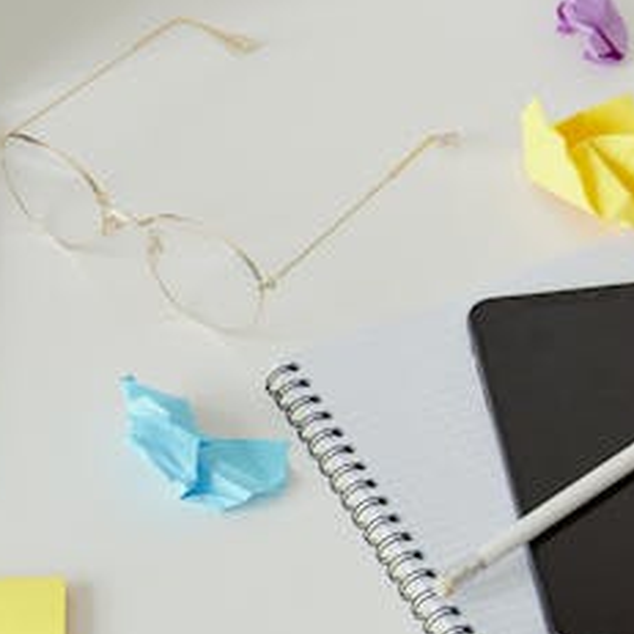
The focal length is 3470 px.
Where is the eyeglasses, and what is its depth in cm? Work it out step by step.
Pixel: (171, 237)
Edges: (6, 160), (325, 242)
Span in the image = sqrt((325 - 6)^2 + (242 - 160)^2) = 329 px
Actual span ≈ 11.8 cm
Distance from the camera = focal length * actual span / span in the image = 3470 * 11.8 / 329 = 124.5 cm
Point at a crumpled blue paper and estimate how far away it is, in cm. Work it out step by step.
Pixel: (198, 451)
Edges: (127, 410), (273, 492)
Span in the image = sqrt((273 - 127)^2 + (492 - 410)^2) = 167 px
Actual span ≈ 5.7 cm
Distance from the camera = focal length * actual span / span in the image = 3470 * 5.7 / 167 = 118.4 cm
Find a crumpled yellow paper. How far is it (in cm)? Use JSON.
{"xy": [610, 160], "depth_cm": 124.4}
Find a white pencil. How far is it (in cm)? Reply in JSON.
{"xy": [610, 473], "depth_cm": 116.2}
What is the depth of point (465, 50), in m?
1.31
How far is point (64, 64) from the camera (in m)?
1.31
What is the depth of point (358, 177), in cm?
126.6
